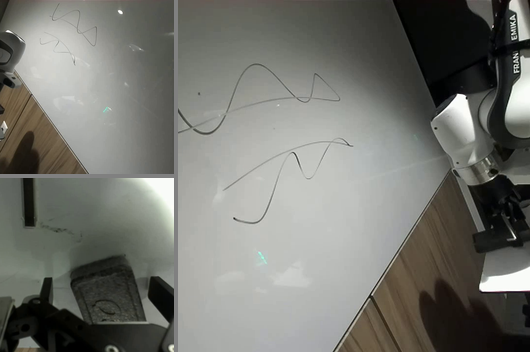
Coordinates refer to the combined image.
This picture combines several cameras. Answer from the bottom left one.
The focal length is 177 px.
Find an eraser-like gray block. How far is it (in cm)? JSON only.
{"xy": [108, 296], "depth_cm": 14.9}
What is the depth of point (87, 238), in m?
0.160
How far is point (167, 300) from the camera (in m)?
0.132
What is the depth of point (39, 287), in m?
0.179
